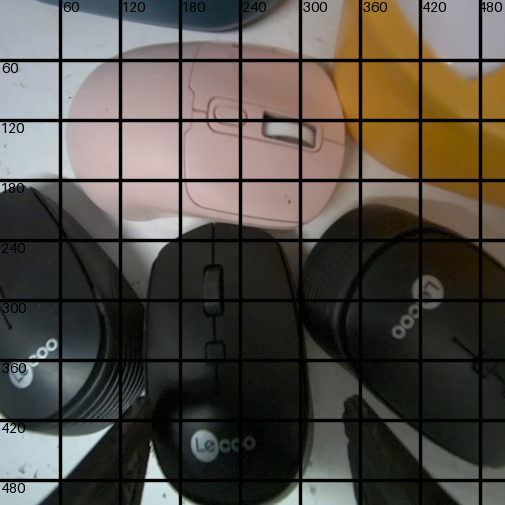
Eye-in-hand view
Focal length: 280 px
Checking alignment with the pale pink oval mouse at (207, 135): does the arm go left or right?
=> left
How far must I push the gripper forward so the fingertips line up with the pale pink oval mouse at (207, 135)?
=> roughly 1.2 inches
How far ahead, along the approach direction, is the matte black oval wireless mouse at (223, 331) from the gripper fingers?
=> roughly 0.4 inches
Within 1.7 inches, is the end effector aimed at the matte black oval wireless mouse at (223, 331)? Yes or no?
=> yes
